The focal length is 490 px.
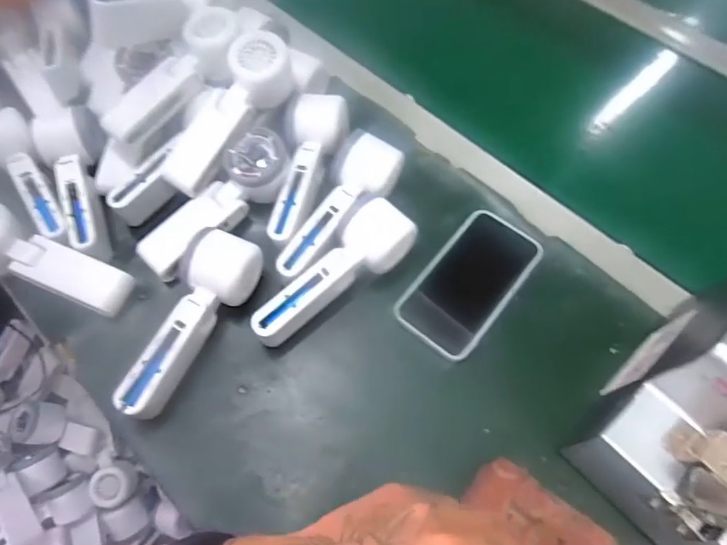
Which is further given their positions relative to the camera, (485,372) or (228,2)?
(228,2)

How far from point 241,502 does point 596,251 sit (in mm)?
385

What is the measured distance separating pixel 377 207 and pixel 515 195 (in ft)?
0.504

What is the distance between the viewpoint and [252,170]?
446 mm

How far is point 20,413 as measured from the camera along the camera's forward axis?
2.086 feet

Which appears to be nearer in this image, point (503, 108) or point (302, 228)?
point (302, 228)

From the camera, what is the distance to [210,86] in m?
0.487

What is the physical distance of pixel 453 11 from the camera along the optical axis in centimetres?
86.1

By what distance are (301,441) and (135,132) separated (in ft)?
1.032

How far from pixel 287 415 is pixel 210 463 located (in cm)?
6.9

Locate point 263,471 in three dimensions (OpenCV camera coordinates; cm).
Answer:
(-7.8, 15.6, 37.9)

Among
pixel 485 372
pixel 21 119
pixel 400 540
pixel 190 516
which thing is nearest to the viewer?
pixel 400 540

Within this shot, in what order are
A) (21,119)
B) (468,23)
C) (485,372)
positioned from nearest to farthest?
1. (485,372)
2. (21,119)
3. (468,23)

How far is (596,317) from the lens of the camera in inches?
17.79

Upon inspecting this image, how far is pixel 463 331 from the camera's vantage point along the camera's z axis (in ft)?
1.409

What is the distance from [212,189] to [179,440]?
0.221m

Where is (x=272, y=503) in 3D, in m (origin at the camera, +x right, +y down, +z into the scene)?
(-0.069, 0.176, 0.369)

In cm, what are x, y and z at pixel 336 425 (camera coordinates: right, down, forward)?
(-2.2, 12.3, 39.2)

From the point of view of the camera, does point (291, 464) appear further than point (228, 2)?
No

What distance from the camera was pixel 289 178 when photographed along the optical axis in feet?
1.479

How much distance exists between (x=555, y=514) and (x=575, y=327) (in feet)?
0.555

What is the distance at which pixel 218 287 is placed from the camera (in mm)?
398

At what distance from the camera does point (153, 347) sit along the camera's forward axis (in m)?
0.373
